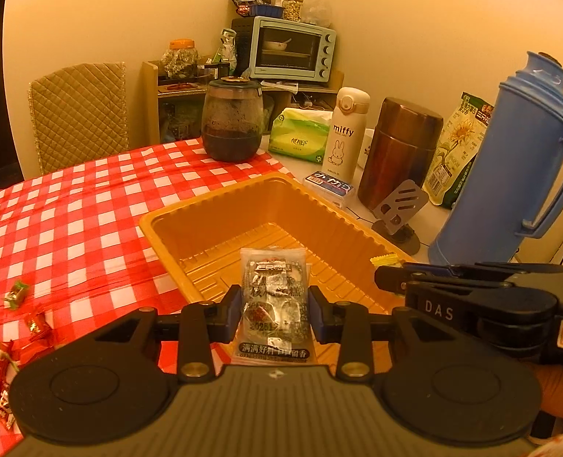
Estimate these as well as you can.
Please tell me the depth of the empty orange tray at (x=195, y=208) as seen from the camera. No need to be exact.
The camera is 31 centimeters from the empty orange tray at (x=195, y=208).
how far away is the tissue pack at (x=299, y=134) from the white miffy bottle at (x=344, y=130)
No need to be exact.
Roughly 14 centimeters in a straight line.
Please identify which of the grey phone stand at (x=398, y=213) and the white miffy bottle at (x=344, y=130) is nearest the camera.
The grey phone stand, I think.
Can you tell me which is farther away, the tissue pack at (x=299, y=134) or the brown flask at (x=399, y=152)?
The tissue pack, by depth.
Find the depth of pixel (x=482, y=96). No need to be exact.
The depth is 66 centimeters.
Tell me the distance between the camera and pixel (x=128, y=162). No need to be exact.
50 centimeters from the camera.
